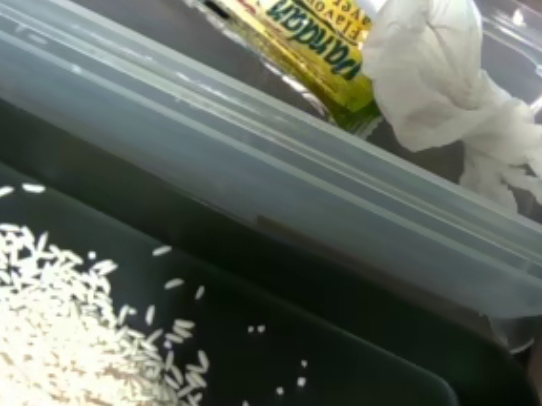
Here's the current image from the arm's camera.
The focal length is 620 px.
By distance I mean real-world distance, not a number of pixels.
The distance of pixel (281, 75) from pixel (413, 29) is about 5.1 centimeters.
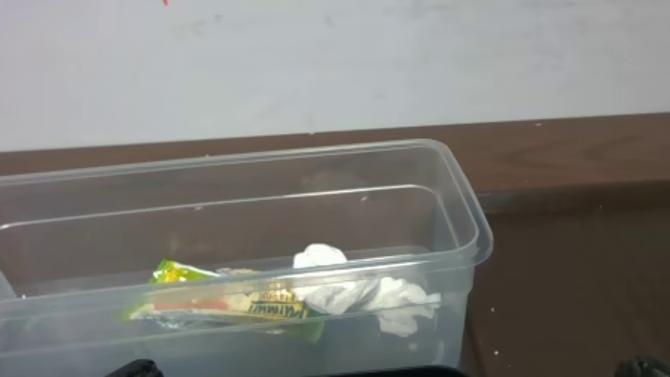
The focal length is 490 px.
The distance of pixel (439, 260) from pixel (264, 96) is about 42.8 centimeters.
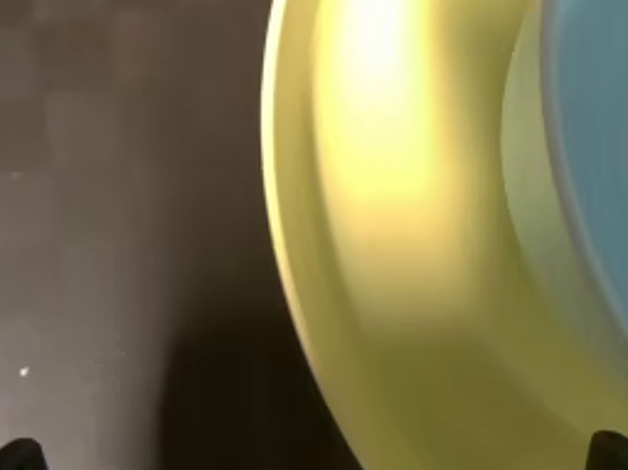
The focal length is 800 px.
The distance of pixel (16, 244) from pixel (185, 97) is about 3.8 centimeters.
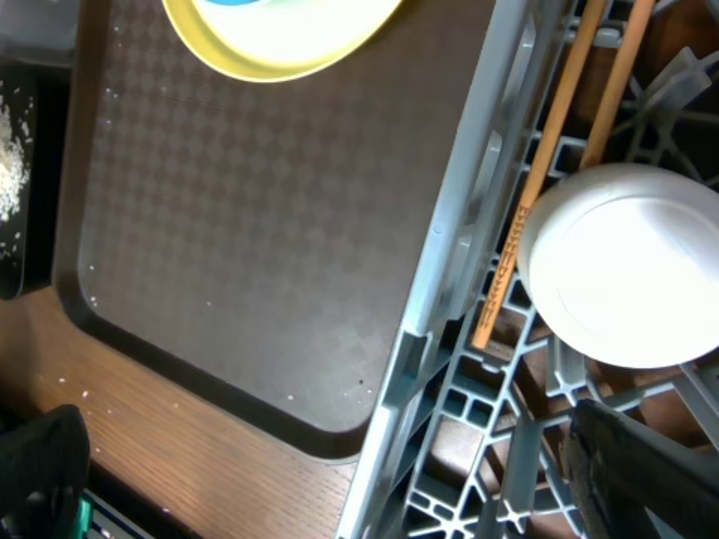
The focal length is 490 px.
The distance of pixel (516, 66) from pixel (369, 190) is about 11.2 centimeters.
